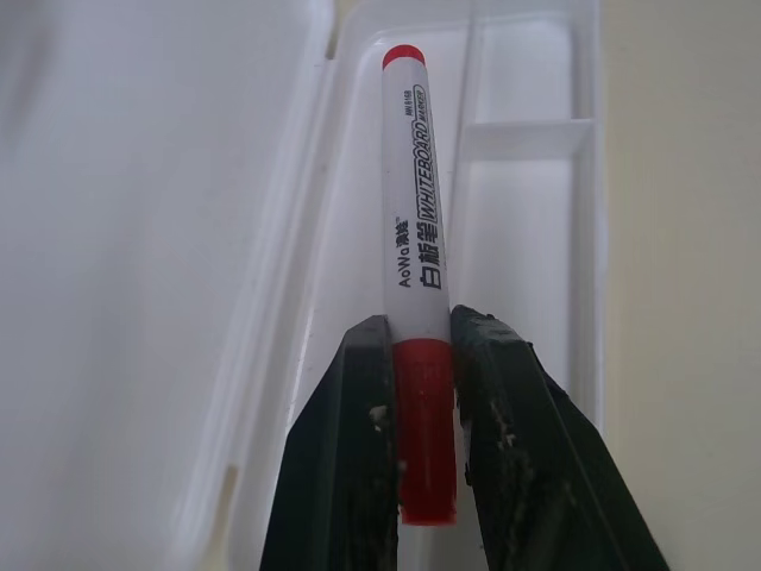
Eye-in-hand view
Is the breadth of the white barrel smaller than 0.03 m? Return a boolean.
True
